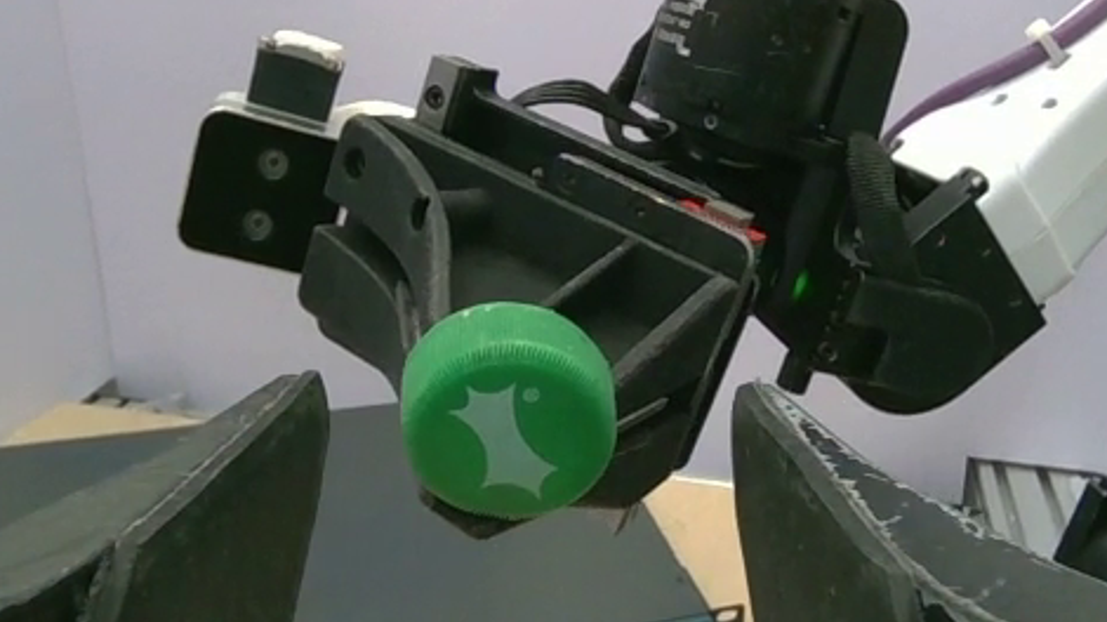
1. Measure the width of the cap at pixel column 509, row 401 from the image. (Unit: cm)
3.0 cm
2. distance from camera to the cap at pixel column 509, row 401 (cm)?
14.0 cm
